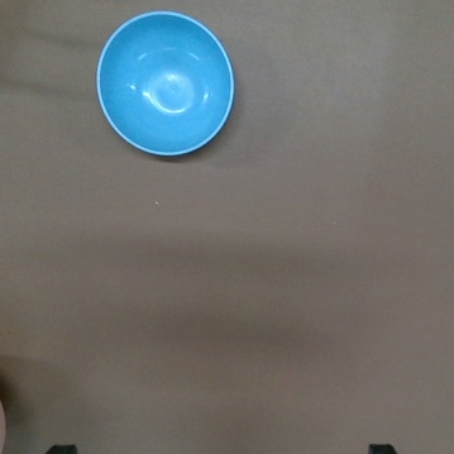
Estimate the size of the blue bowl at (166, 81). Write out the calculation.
True size ≈ 13.4 cm
Edges: (165, 12), (165, 154)
Size in pixels = 154 − 12 = 142 px
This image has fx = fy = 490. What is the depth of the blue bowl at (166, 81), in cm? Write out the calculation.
Distance = focal length × true size / size in pixels = 490 × 13.4 / 142 = 46.2 cm
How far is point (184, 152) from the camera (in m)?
0.501
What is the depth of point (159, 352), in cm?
60.9
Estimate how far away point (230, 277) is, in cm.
58.6
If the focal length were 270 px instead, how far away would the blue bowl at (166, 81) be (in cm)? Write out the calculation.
Distance = focal length × true size / size in pixels = 270 × 13.4 / 142 = 25.5 cm
